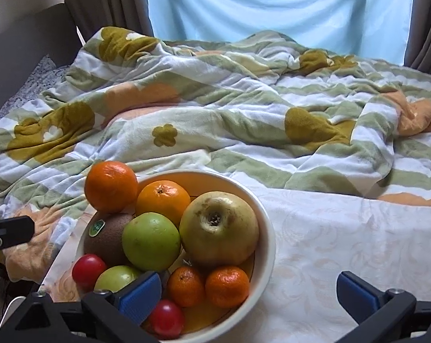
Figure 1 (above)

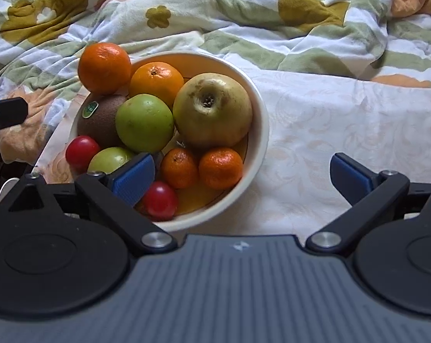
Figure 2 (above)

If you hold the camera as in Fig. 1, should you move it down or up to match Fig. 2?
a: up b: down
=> b
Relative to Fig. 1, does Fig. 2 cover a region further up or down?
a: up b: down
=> b
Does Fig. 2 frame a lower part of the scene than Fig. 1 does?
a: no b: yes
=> b
